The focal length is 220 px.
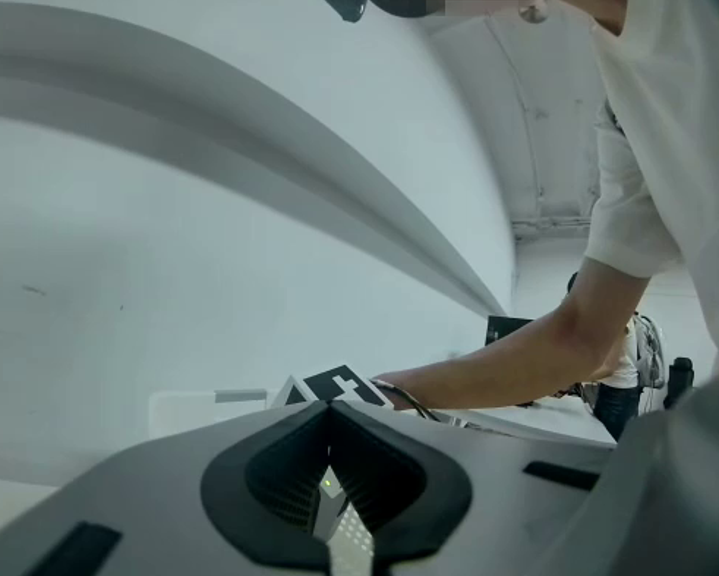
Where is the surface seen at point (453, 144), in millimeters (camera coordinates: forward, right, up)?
(1061, 530, 778)

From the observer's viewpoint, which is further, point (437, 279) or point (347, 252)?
point (437, 279)

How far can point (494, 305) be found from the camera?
2315 millimetres

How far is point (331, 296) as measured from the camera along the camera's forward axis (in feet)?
2.038

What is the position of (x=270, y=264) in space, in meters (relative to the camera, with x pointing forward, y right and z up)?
(0.478, -0.204, 0.054)

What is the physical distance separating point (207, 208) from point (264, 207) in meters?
0.129

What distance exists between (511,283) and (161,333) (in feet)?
13.710

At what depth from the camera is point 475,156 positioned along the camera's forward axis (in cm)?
149.0

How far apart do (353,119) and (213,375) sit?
2.201ft

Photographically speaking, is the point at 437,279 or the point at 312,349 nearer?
the point at 312,349

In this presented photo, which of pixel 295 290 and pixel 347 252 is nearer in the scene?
pixel 295 290

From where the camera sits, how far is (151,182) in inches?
11.04

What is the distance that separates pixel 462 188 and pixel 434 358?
3.107ft

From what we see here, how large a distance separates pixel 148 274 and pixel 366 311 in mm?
610

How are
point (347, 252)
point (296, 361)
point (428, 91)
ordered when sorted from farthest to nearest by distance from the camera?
point (428, 91) → point (347, 252) → point (296, 361)

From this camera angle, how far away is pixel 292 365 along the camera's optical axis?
0.532 m

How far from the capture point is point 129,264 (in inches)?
10.57

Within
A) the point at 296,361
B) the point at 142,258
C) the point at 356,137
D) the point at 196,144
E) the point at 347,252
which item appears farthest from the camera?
the point at 347,252

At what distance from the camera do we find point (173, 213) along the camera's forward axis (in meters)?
0.319

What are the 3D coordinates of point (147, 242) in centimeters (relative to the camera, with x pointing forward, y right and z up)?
(28.9, -37.9, 8.3)

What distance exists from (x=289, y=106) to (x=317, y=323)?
513 millimetres

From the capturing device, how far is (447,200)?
2.997 feet

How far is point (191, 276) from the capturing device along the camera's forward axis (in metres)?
0.354
